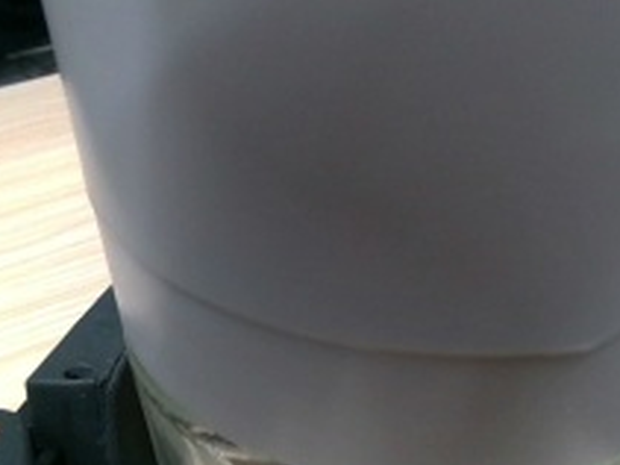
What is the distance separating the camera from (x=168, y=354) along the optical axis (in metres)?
0.065

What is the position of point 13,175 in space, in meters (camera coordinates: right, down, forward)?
(-0.190, -0.036, 0.414)

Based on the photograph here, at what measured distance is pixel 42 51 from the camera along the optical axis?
2.260m

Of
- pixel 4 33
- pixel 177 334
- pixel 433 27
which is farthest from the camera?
pixel 4 33

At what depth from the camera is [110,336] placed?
0.083 metres

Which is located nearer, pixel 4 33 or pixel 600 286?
pixel 600 286

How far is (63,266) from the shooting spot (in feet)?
1.125

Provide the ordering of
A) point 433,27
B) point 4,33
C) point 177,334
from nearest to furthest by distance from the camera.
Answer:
point 433,27
point 177,334
point 4,33

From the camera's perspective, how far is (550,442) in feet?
0.199

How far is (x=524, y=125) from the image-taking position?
4.3 centimetres

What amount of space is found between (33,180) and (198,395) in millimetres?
381

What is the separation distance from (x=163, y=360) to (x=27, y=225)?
1.112 feet

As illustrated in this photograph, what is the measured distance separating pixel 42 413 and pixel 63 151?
390mm

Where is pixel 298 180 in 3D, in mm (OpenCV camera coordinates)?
(-1, -4, 47)

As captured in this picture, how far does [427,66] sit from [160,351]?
0.041 meters

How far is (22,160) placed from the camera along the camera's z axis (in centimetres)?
42.6

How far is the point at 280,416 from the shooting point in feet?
0.200

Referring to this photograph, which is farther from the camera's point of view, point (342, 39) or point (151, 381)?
point (151, 381)

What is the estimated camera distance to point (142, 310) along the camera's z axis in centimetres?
6.5

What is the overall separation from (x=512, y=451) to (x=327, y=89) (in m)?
0.040

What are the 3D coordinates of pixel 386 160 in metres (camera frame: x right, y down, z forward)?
(0.005, -0.005, 0.045)

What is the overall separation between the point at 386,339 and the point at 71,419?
4.2 centimetres

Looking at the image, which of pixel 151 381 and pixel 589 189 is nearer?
pixel 589 189
